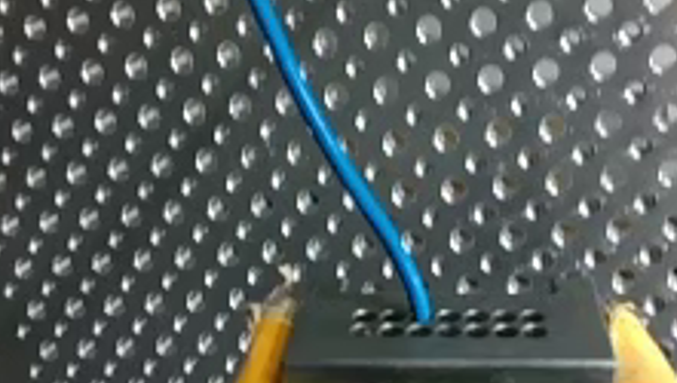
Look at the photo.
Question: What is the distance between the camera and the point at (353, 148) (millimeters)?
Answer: That's 359 mm.

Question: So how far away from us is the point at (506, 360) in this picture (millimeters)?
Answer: About 118 mm.

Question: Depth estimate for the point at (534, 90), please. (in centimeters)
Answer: Depth: 32.4 cm.

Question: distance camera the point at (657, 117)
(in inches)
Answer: 12.4 in, roughly.

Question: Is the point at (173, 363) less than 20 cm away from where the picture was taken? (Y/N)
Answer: N

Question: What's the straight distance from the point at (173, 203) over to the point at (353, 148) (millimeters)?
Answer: Roughly 83 mm.

